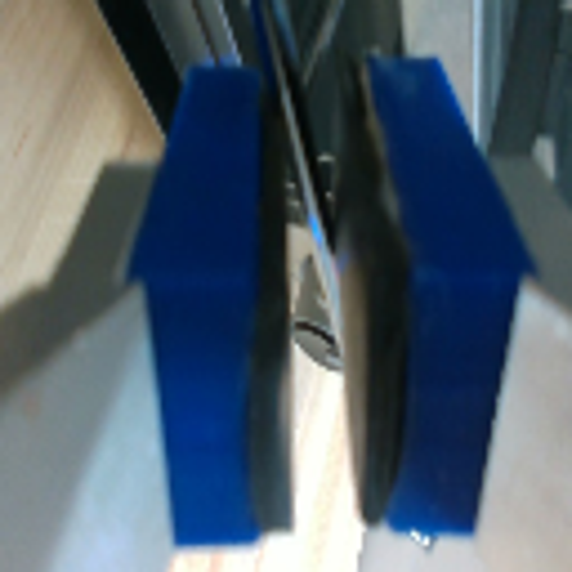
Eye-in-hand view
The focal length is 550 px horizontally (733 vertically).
the tray @ x=315, y=337/the point at x=109, y=105 farther from lens ... The tray @ x=315, y=337
sensor-to-point at x=82, y=60 distance ... 16.9 cm
estimated depth of the point at x=122, y=24 ... 16.2 cm
lens-to-point at x=78, y=55 distance ... 16.7 cm
the point at x=82, y=60 → the tray @ x=315, y=337 length ... 12.0 cm
depth at the point at x=33, y=239 ... 16.5 cm
farther from viewpoint the point at x=292, y=542 vs the point at x=118, y=105 ... The point at x=292, y=542
